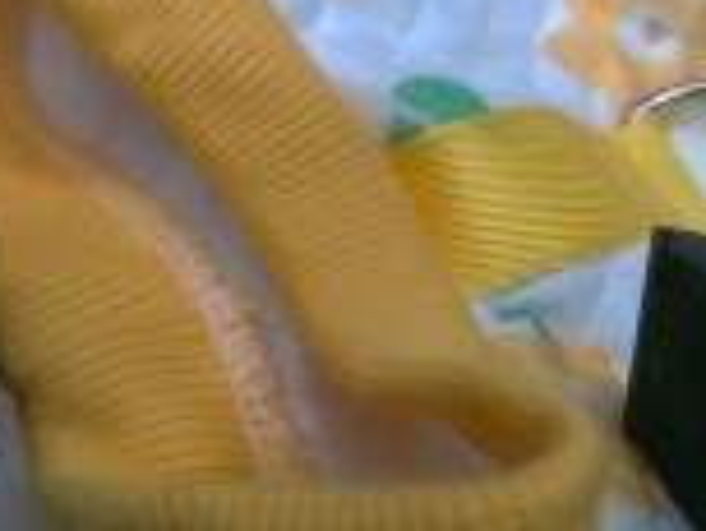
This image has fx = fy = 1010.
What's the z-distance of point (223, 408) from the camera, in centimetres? 9.4cm.
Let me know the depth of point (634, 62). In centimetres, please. 14.8cm.
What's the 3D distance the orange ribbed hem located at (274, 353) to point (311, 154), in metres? 0.019m.
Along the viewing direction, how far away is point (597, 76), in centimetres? 14.7cm.
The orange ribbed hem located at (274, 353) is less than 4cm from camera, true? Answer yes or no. No.
